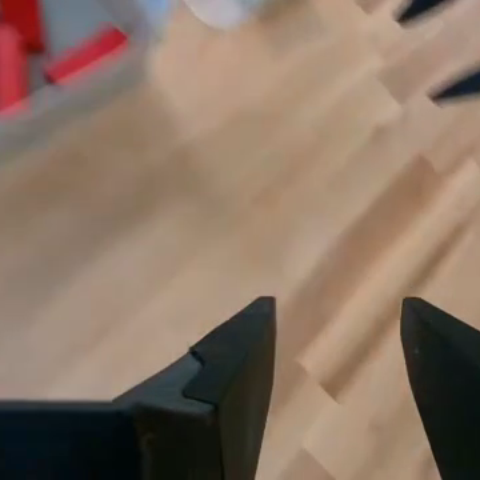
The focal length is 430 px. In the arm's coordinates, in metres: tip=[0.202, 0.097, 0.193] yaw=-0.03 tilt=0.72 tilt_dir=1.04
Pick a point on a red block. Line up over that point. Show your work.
Red block: pixel (107, 44)
Spot straight below the gripper: (205, 348)
Error right in the picture ≈ -0.083 m
Error up in the picture ≈ 0.199 m
Picture right, in the arm's axes = (cos(yaw), sin(yaw)) = (cos(-0.03), sin(-0.03)) = (1.000, -0.030)
Picture up, in the arm's axes = (-sin(yaw), cos(yaw)) = (0.030, 1.000)
Move = error right · picture right + error up · picture up = -0.083 · (1.000, -0.030) + 0.199 · (0.030, 1.000) = (-0.077, 0.201) m
Target = tip + move = (0.202, 0.097) + (-0.077, 0.201) = (0.125, 0.298) m
Length of the move = √((-0.077)² + 0.201²) = 0.215 m
Lined up already (within 0.02 m)? 0.215 ≥ 0.02, so no
